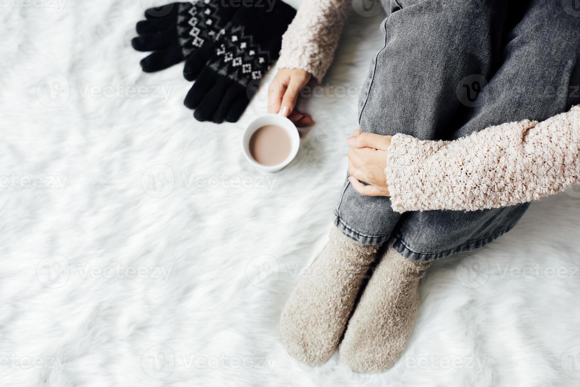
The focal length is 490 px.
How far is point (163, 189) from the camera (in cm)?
75.0
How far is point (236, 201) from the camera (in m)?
0.75
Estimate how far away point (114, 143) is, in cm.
76.0
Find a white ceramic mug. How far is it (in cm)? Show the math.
Pixel: (277, 123)
Opposite edges: (242, 149), (297, 130)
Size in pixels = √((297 - 242)² + (149 - 130)²) = 58 px
Real size ≈ 8.5 cm
Depth = focal length · real size / size in pixels = 490 · 8.5 / 58 = 71.8 cm
